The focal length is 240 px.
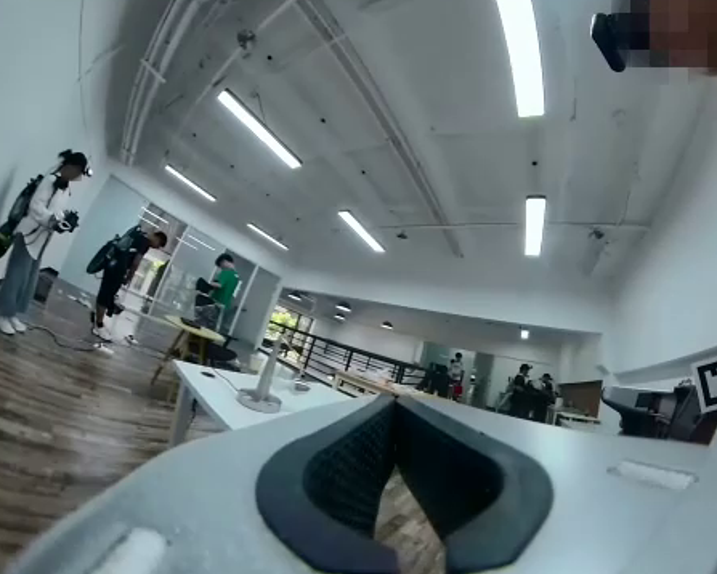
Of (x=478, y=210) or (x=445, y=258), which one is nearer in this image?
(x=478, y=210)

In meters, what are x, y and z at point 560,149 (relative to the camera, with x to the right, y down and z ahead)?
(2.009, -1.396, 1.717)

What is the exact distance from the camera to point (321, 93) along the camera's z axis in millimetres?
2446

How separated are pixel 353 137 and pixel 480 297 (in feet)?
11.431

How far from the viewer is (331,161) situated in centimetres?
360.1

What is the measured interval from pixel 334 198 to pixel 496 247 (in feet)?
10.712

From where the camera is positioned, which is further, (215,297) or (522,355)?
(522,355)

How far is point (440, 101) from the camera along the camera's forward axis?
194.3 centimetres

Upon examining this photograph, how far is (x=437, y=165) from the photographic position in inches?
108.53

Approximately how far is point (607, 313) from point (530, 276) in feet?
4.821

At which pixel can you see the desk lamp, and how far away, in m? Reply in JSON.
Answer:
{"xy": [262, 390], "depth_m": 0.803}

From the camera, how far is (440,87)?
179.3cm

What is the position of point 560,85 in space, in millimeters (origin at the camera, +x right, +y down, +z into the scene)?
(1605, -1665, 1181)

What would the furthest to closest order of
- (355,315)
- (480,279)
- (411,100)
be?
(355,315)
(480,279)
(411,100)

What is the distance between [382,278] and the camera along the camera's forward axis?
564.7 cm

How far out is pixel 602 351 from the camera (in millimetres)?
2586

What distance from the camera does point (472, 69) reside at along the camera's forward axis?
1488mm

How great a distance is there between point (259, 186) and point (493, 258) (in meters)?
5.392
